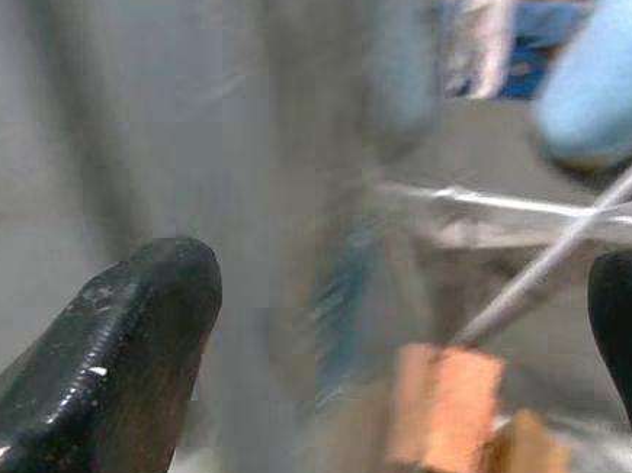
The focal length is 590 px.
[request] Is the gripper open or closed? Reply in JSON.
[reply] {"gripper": "open"}
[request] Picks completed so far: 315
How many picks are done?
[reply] 315 picks have been completed so far.
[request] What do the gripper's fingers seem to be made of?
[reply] Shiny black plastic or rubber
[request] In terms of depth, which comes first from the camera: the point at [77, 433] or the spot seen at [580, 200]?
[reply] I'd say the point at [77, 433].
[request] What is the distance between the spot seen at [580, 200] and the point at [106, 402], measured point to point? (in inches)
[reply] Straight line: 32.3 inches.
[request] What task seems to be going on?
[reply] The gripper seems to be moving with its jaws open, but the photo is too blurry to tell the exact task.
